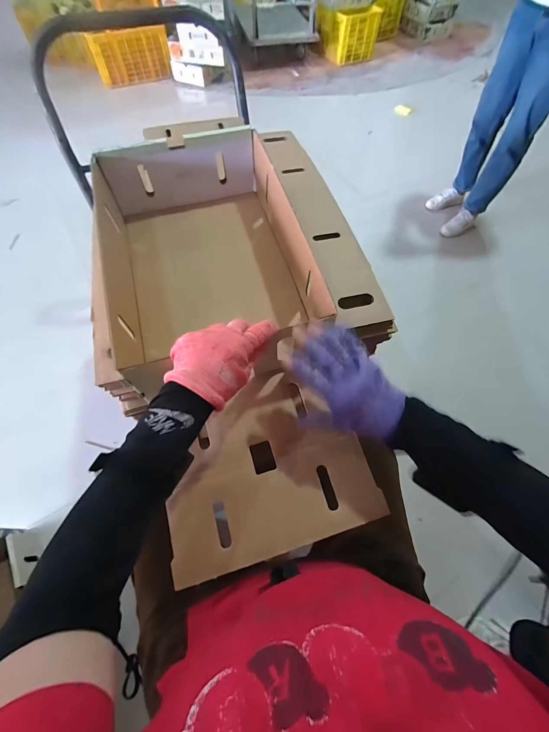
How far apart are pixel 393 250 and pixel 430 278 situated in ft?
1.046

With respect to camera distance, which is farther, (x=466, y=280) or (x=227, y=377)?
(x=466, y=280)

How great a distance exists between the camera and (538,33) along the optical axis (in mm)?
1168

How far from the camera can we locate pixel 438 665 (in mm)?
198

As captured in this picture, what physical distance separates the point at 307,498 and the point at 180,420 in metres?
0.211

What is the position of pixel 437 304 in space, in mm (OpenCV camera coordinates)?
(1116, -419, 2037)

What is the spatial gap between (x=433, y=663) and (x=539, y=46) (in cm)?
201.0

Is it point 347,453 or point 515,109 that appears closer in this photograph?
point 347,453

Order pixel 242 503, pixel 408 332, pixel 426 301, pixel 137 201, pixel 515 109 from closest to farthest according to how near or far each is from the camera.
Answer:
pixel 242 503 < pixel 137 201 < pixel 515 109 < pixel 426 301 < pixel 408 332

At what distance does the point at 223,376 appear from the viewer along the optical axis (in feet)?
1.030

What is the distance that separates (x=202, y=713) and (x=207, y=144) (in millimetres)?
743

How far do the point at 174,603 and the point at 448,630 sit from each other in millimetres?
379

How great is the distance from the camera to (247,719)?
17.7cm

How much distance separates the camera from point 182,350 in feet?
1.078

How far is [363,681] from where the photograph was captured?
0.196 metres

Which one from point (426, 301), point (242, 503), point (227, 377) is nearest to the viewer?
point (227, 377)

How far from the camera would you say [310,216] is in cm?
63.7

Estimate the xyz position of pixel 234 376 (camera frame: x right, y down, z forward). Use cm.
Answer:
(-4.3, 1.1, 32.0)

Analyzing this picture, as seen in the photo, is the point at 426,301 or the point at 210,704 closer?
the point at 210,704

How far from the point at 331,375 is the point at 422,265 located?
1.949m

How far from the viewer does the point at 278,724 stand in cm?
17.7

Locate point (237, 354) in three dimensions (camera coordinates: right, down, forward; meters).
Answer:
(-0.039, -0.013, 0.317)

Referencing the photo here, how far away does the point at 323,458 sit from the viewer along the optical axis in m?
0.419
